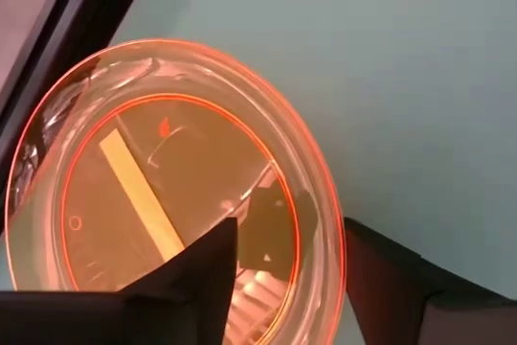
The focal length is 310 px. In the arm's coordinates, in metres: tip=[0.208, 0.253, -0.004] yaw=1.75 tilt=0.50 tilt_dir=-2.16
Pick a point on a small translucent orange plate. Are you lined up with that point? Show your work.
Small translucent orange plate: at (140, 144)
Spot straight below the gripper: (286, 230)
Error right in the image ~ -0.054 m
Error up in the image ~ 0.031 m
Image right, in the arm's axes = (cos(yaw), sin(yaw)) = (cos(1.75), sin(1.75)) = (-0.178, 0.984)
Image up, in the arm's axes = (-sin(yaw), cos(yaw)) = (-0.984, -0.178)
Move = error right * image right + error up * image up = -0.054 * (-0.178, 0.984) + 0.031 * (-0.984, -0.178) = (-0.021, -0.059) m
New position = tip + move = (0.208, 0.253) + (-0.021, -0.059) = (0.187, 0.194) m
Length of the move = sqrt((-0.021)**2 + (-0.059)**2) = 0.063 m
Lined up (within 0.02 m)? 0.063 >= 0.02, so no
